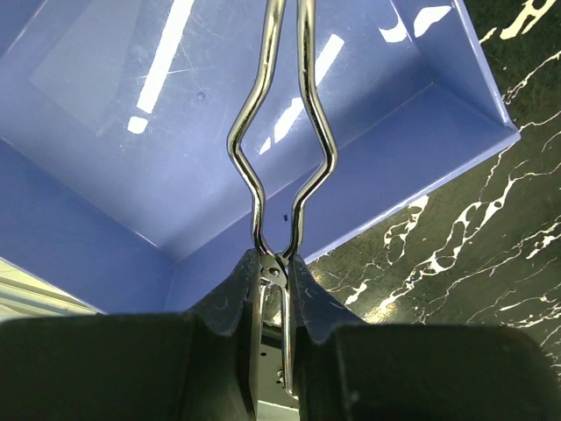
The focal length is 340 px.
Query: Nearer to camera: pixel x=529, y=158, or pixel x=364, y=207?
A) pixel x=529, y=158 B) pixel x=364, y=207
Result: B
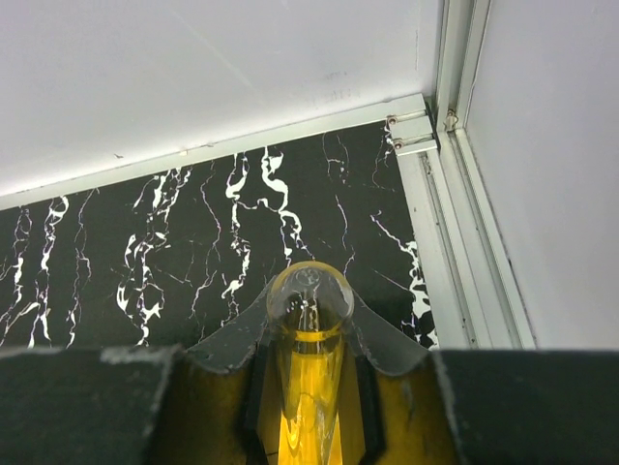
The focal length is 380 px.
Query: Nearer to camera: pixel x=531, y=253, or pixel x=54, y=343?
A) pixel x=54, y=343 B) pixel x=531, y=253
Result: B
